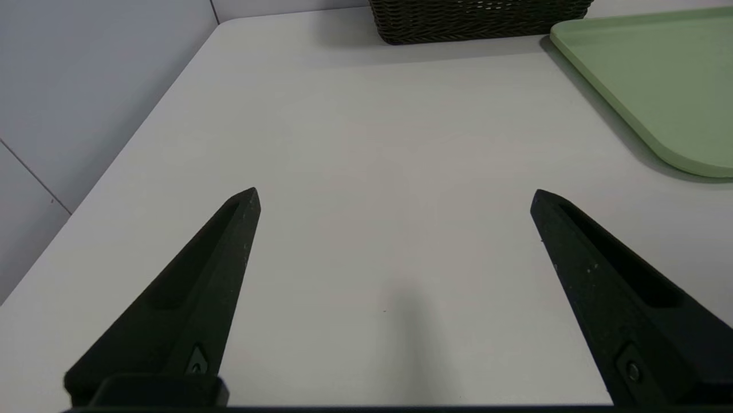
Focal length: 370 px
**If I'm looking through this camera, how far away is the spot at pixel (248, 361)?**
186 millimeters

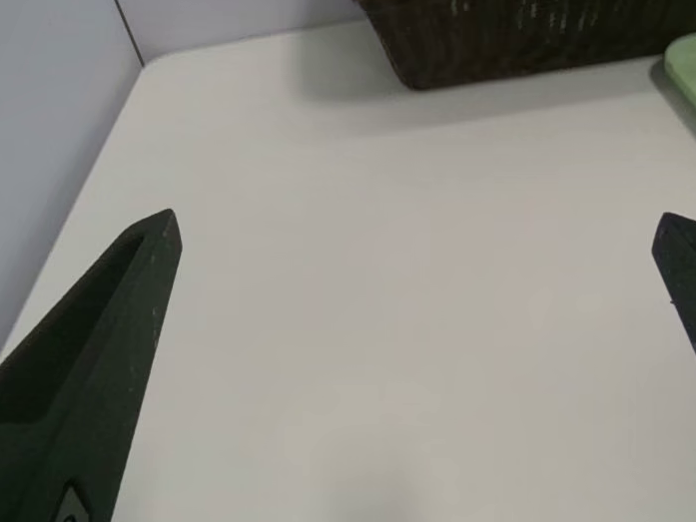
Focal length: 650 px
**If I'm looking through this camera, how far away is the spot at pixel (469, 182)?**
400 millimeters

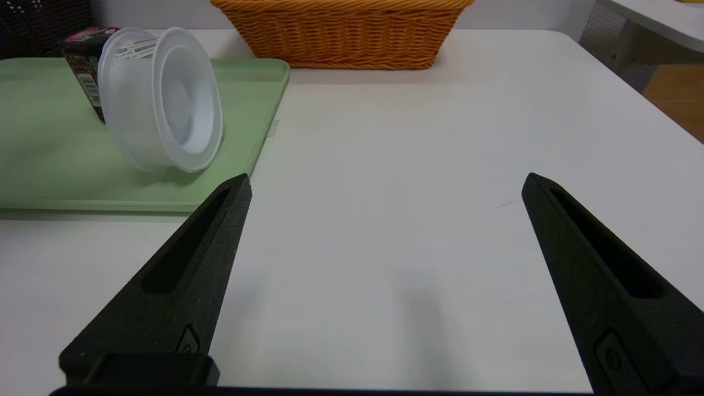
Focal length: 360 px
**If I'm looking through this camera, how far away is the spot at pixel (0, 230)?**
250 millimeters

